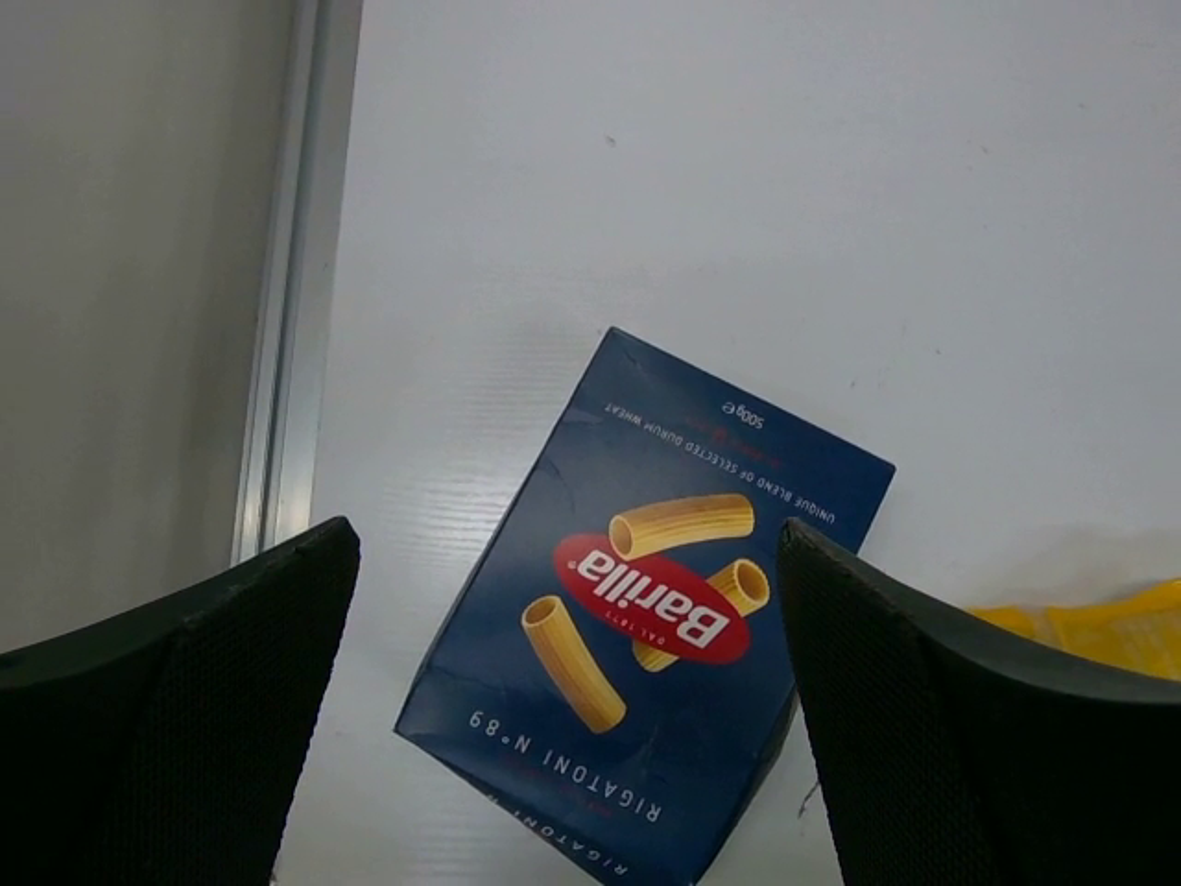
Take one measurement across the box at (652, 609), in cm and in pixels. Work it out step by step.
Actual span: about 20.1 cm
Edges: (532, 829), (767, 402)
Span in the image = sqrt((767 - 532)^2 + (829 - 402)^2) = 487 px
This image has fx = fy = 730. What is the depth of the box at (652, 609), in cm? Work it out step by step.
Distance = focal length * actual span / span in the image = 730 * 20.1 / 487 = 30.1 cm
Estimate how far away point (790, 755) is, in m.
0.348
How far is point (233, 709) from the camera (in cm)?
9.8
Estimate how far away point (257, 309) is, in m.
0.410
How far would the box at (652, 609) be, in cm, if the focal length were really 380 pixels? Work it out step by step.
Distance = focal length * actual span / span in the image = 380 * 20.1 / 487 = 15.7 cm
